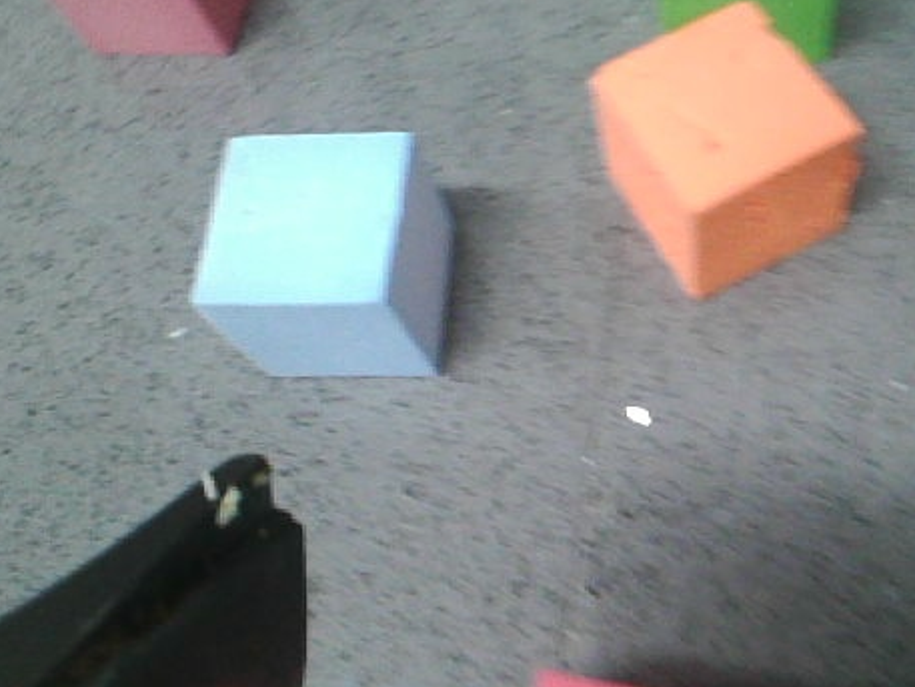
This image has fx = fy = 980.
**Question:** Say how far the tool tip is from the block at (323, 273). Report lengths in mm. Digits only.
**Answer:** 199

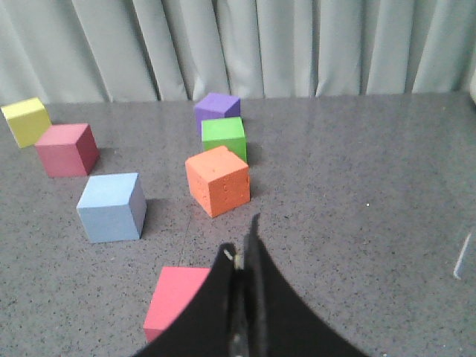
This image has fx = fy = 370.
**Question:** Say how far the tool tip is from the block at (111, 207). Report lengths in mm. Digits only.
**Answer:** 334

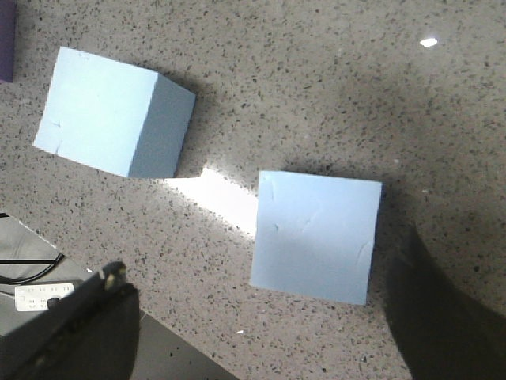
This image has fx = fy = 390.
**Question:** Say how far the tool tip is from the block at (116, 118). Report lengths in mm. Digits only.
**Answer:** 137

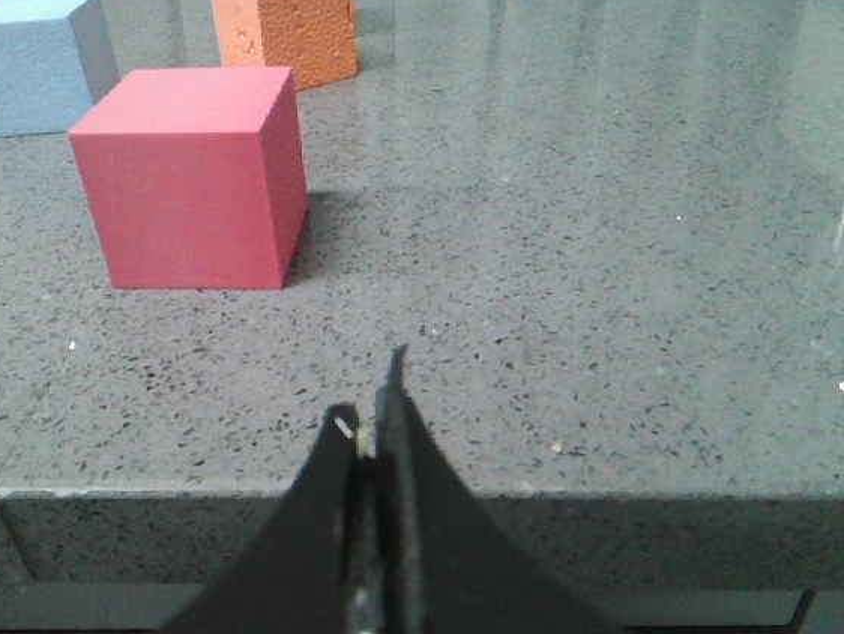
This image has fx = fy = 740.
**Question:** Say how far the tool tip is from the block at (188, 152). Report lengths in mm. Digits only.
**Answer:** 145

